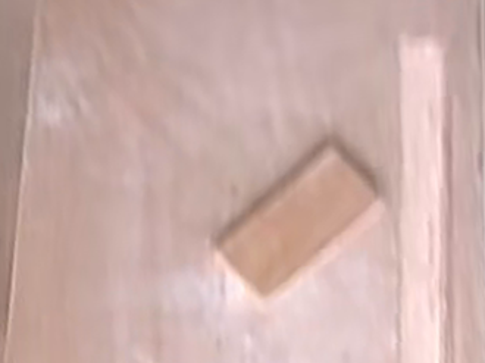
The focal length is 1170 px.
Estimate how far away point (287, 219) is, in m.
0.976
